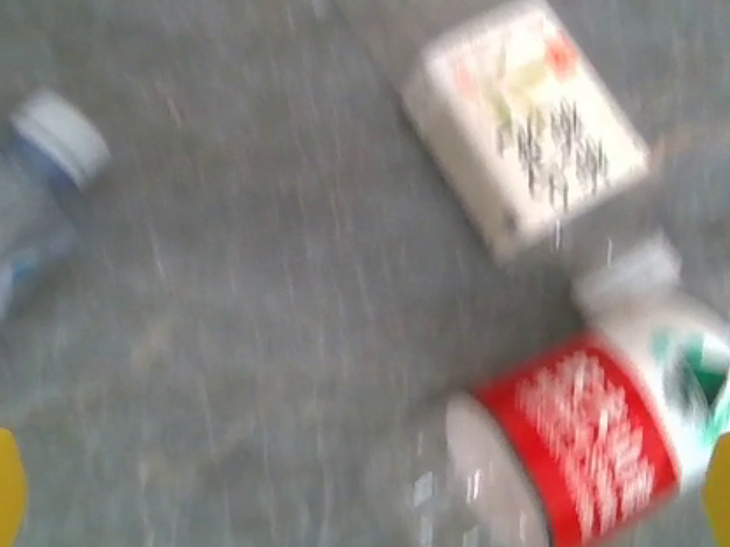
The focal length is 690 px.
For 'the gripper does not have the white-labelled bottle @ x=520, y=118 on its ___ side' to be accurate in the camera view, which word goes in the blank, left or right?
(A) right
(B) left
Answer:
B
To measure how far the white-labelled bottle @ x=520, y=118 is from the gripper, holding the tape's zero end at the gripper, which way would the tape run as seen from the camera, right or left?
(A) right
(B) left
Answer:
A
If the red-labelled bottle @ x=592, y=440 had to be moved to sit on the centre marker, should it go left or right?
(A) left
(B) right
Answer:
A
